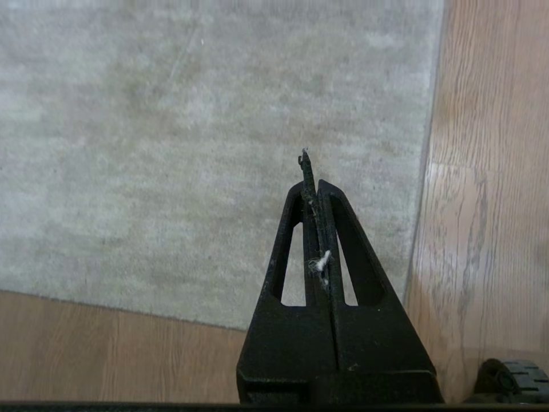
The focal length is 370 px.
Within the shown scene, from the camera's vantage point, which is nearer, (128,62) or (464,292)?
(464,292)

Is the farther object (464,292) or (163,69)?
(163,69)

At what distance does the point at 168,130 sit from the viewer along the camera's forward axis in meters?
0.664

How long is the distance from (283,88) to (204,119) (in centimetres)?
15.0

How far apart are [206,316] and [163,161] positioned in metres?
0.277

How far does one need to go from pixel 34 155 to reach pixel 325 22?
1.888 feet

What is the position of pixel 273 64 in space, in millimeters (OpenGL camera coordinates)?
(-1, 252, -667)

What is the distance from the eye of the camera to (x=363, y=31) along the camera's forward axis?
2.188 feet

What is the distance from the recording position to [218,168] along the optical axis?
65.3 centimetres

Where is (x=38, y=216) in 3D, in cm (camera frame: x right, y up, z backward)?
(-41.8, -1.8, -66.7)

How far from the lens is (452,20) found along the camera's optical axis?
2.201 feet

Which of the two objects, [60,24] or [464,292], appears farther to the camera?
[60,24]

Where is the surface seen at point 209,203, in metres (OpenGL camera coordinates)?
(-0.112, 0.004, -0.647)

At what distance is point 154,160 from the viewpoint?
0.660m

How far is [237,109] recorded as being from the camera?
661 mm

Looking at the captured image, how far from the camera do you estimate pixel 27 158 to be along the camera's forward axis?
67.8 centimetres

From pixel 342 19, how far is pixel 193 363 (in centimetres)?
65.7

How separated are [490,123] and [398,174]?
0.192 metres

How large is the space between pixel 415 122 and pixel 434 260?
240mm

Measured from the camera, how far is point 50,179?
0.671 meters

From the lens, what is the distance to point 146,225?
2.132ft
